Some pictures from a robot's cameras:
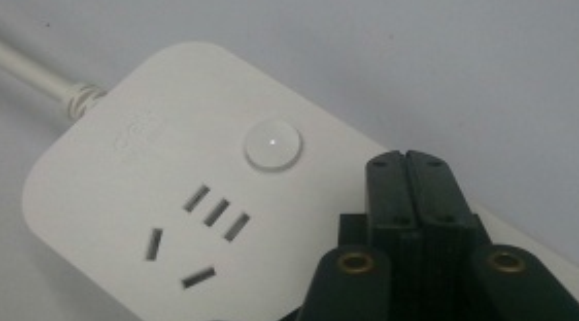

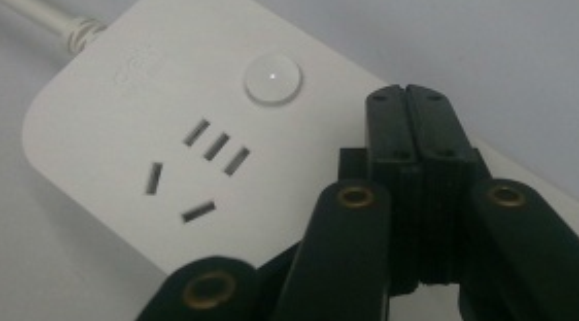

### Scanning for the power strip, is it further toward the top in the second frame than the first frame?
Yes.

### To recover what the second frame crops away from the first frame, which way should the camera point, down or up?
Up.

